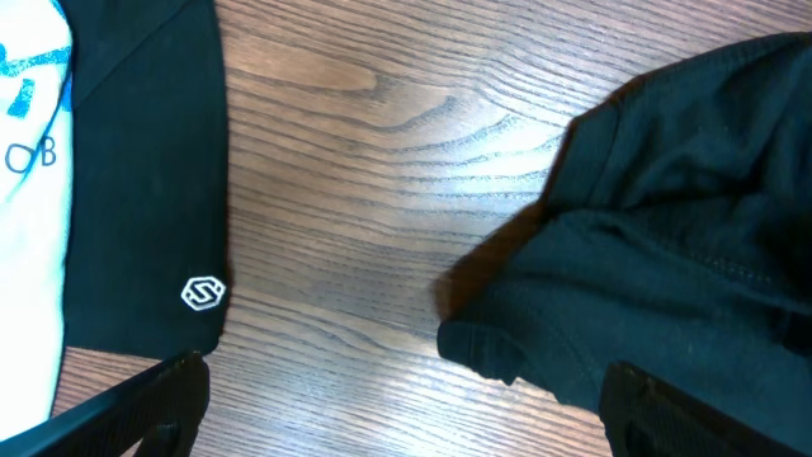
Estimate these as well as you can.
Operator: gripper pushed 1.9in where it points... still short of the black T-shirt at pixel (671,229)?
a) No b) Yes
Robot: b
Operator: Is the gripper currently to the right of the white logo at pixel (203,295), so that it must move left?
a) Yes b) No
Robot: a
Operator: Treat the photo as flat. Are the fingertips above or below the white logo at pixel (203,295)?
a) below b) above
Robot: a
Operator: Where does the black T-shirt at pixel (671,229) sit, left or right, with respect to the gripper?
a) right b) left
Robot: a
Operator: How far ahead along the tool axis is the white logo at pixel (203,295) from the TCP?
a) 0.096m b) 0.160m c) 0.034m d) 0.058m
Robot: a
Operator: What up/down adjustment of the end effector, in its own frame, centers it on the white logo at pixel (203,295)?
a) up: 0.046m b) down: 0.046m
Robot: b
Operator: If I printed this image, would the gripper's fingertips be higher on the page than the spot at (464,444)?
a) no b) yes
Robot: b
